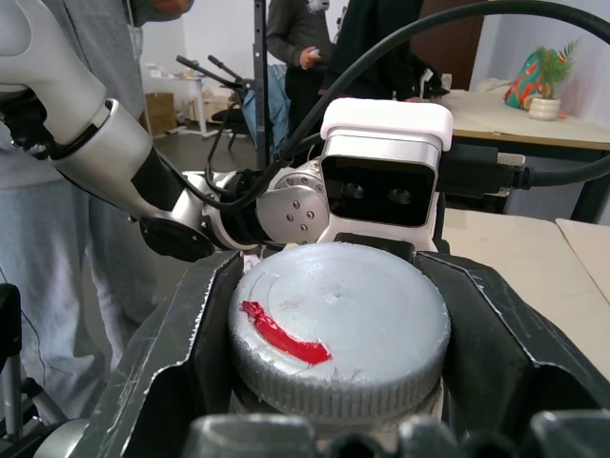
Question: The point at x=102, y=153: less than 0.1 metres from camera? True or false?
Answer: false

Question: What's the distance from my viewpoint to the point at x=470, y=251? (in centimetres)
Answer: 57.7 centimetres

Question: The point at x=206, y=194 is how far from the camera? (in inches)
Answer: 12.0 inches

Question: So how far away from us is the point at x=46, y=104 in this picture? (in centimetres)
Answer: 22.9 centimetres

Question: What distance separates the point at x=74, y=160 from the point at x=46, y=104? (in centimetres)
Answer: 3.8 centimetres

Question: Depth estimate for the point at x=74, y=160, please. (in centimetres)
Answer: 25.0 centimetres

